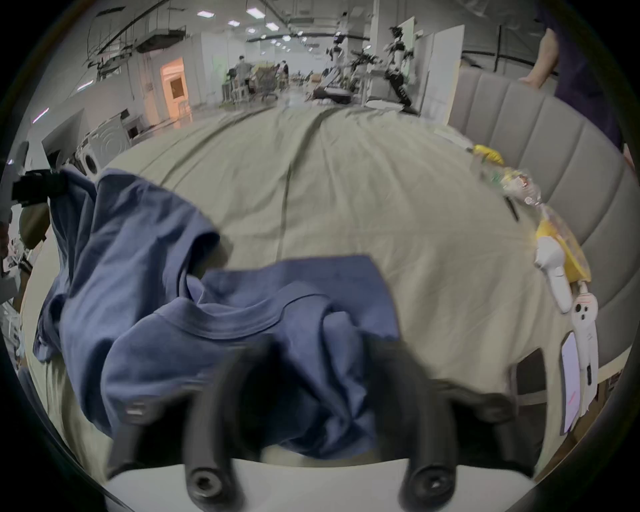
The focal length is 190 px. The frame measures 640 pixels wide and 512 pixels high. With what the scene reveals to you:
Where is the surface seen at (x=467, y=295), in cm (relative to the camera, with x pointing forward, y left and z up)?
(14.3, -14.0, -3.7)

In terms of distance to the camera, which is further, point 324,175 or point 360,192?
point 324,175

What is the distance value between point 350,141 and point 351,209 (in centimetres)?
22.2

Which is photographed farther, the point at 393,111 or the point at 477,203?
the point at 393,111

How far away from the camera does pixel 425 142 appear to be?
0.389m

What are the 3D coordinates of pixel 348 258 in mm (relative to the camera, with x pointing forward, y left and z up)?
(163, -25, -2)

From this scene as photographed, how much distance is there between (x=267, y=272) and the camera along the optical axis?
0.484 ft

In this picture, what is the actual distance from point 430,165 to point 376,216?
21.9 cm

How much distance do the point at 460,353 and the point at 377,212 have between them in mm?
165

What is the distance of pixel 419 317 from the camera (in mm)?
133

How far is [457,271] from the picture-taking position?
0.158 meters

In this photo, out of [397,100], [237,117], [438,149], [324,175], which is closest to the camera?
[324,175]

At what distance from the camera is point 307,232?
18.3 centimetres

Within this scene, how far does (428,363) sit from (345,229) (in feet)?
0.466

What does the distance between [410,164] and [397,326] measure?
0.289 metres

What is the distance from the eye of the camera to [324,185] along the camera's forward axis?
0.765 feet

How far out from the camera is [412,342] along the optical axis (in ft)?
0.397

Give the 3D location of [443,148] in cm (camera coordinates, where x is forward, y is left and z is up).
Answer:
(38.1, -32.8, 28.8)

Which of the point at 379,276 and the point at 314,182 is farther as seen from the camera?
the point at 314,182

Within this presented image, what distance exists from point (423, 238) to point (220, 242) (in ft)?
0.692

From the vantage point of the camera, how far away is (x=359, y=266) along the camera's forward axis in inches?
6.24

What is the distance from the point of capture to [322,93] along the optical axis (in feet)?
8.572

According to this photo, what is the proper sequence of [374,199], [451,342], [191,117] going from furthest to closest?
[191,117] → [374,199] → [451,342]
